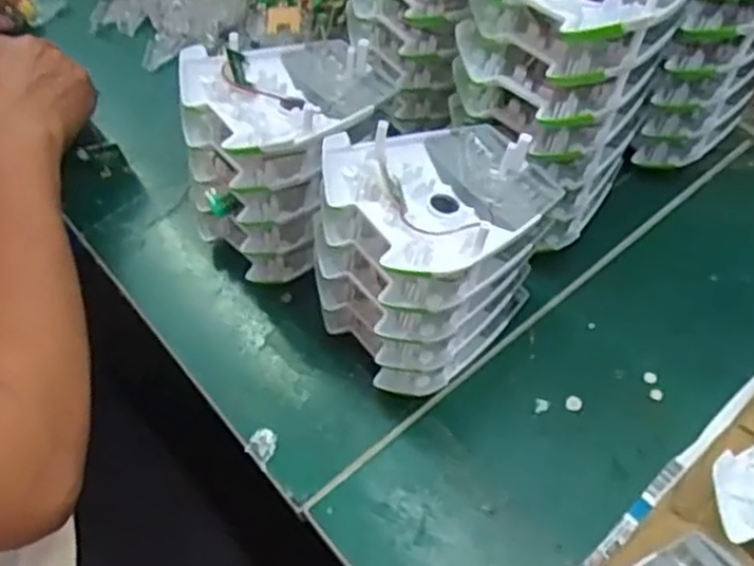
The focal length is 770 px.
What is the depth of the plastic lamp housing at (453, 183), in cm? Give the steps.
Edge pixels: (324, 206), (561, 189)
Physical size ≈ 12.2 cm
Size in pixels = √((561 - 324)² + (206 - 189)²) = 238 px
Depth = focal length × physical size / size in pixels = 770 × 12.2 / 238 = 39.5 cm
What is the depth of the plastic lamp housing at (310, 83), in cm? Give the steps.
Edge pixels: (179, 98), (395, 91)
Physical size ≈ 12.5 cm
Size in pixels = √((395 - 179)² + (98 - 91)²) = 216 px
Depth = focal length × physical size / size in pixels = 770 × 12.5 / 216 = 44.6 cm
